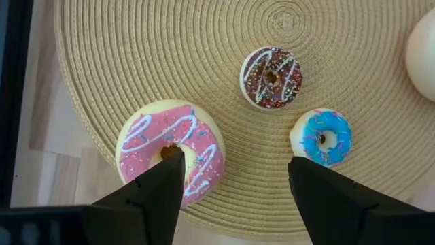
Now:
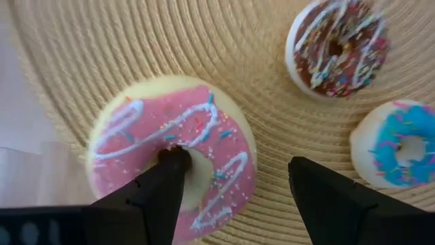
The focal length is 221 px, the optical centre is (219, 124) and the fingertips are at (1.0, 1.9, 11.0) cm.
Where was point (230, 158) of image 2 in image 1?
[205, 148]
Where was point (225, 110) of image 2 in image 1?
[201, 119]
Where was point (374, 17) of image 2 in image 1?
[289, 58]
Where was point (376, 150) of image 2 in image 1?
[304, 141]
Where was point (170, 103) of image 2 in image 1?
[167, 116]
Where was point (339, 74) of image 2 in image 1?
[272, 94]
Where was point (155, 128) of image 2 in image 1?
[159, 132]
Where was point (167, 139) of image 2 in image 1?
[166, 138]
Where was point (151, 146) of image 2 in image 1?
[157, 143]
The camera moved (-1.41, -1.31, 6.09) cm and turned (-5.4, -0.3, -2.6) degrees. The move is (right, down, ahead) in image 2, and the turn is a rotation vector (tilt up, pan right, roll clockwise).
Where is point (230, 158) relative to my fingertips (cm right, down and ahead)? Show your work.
Same point in image 1: (205, 148)
Lens distortion: small
Corrected for the turn = (205, 148) rotated by (5.4, 0.3, 2.6) degrees = (206, 126)
Disparity in y = 126 − 158 = -32 px
Pixels from centre = 126 − 124 = 2 px
Depth = (focal length × move down − pixels from centre × move ahead) ÷ disparity = (221 × (-1.31) − 2 × 6.09) ÷ (-32) = (-289.51 − 12.18) ÷ (-32) = -301.69 ÷ (-32) = 9.4 cm
Right of the camera = (x − centre x) × depth ÷ focal length = (230 − 219) × 9.4 ÷ 221 = 0.5 cm
Down from the camera = (y − centre y) × depth ÷ focal length = (158 − 124) × 9.4 ÷ 221 = 1.4 cm
Offset = (right, down, depth) − fingertips = (0.5, 1.4, 9.4) − (1.0, 1.9, 11.0) = (-0.5, -0.5, -1.6) cm
Would closing now pinch that exact spot? yes
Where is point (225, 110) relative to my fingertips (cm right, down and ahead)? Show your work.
Same point in image 1: (201, 119)
Lens distortion: small
Corrected for the turn = (201, 119) rotated by (5.4, 0.3, 2.6) degrees = (203, 97)
Disparity in x = 203 − 225 = -22 px
Pixels from centre = 203 − 219 = -16 px
Depth = (focal length × move right − pixels from centre × move ahead) ÷ disparity = (221 × (-1.41) − (-16) × 6.09) ÷ (-22) = (-311.61 − (-97.44)) ÷ (-22) = -214.17 ÷ (-22) = 9.7 cm
Right of the camera = (x − centre x) × depth ÷ focal length = (225 − 219) × 9.7 ÷ 221 = 0.3 cm
Down from the camera = (y − centre y) × depth ÷ focal length = (110 − 124) × 9.7 ÷ 221 = -0.6 cm
Offset = (right, down, depth) − fingertips = (0.3, -0.6, 9.7) − (1.0, 1.9, 11.0) = (-0.7, -2.5, -1.3) cm
Would closing now pinch that exact spot? no
